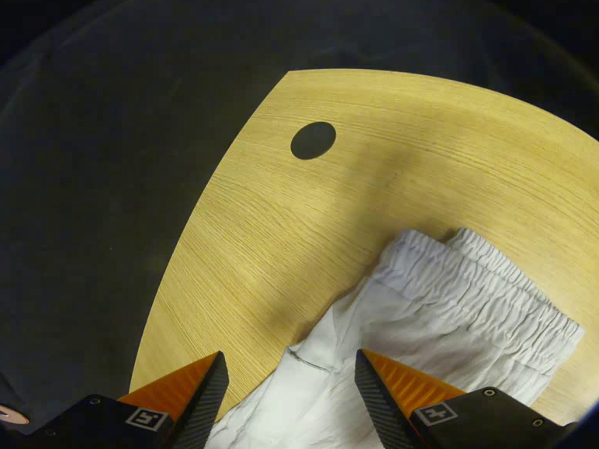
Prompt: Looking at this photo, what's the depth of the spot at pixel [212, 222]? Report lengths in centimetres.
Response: 31.7 centimetres

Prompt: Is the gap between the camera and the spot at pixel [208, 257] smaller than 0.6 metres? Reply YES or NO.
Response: YES

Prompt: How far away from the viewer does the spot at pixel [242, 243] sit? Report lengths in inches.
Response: 10.7 inches

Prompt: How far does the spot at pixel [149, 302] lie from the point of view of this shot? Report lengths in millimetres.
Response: 339 millimetres

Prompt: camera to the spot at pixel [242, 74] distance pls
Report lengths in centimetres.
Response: 29.1 centimetres

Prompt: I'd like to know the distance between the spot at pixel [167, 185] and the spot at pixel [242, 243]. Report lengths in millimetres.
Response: 139 millimetres

